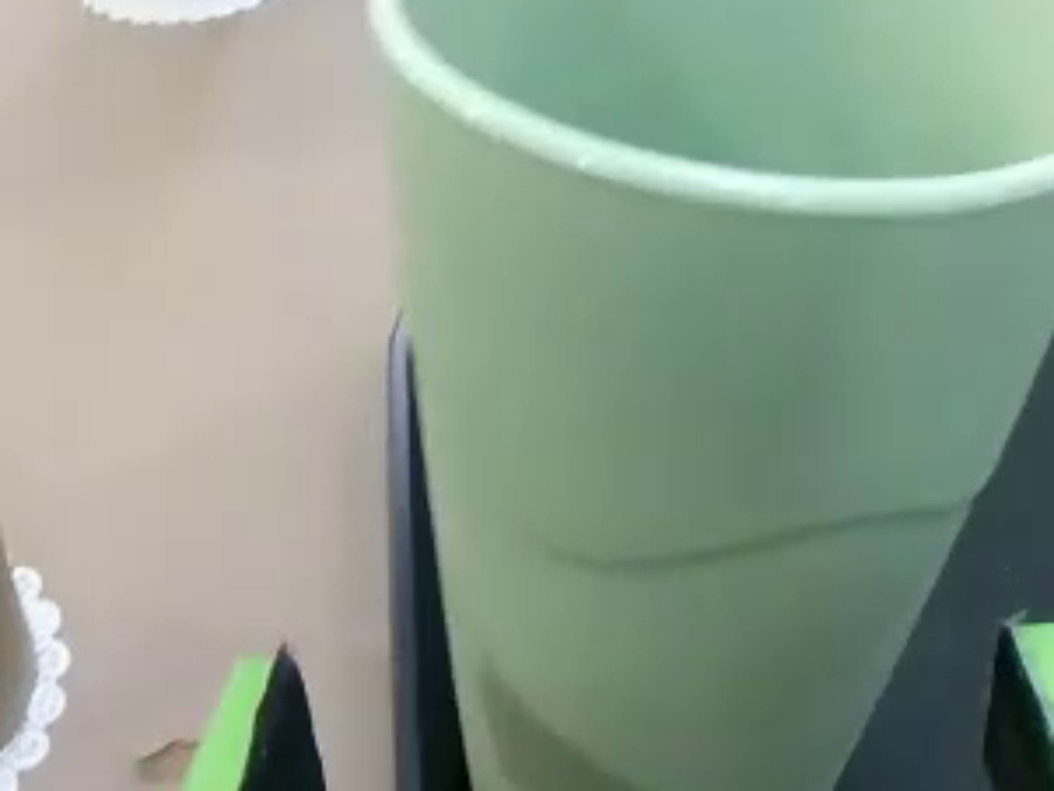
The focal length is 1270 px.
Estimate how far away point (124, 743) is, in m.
0.228
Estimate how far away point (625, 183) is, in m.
0.106
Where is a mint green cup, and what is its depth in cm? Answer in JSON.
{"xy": [789, 246], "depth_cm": 10.6}
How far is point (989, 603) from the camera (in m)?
0.269
